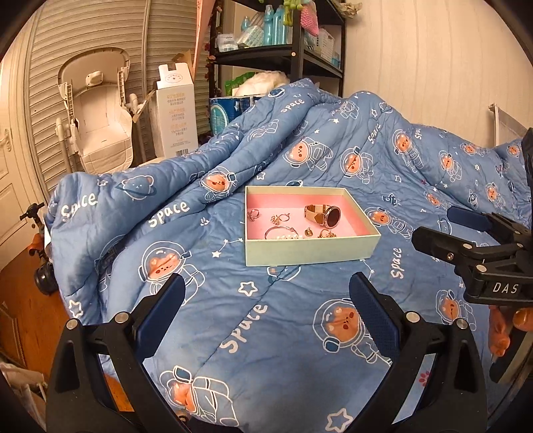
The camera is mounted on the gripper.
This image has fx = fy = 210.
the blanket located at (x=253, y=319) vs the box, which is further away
The box
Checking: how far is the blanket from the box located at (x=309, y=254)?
117 mm
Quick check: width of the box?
216 mm
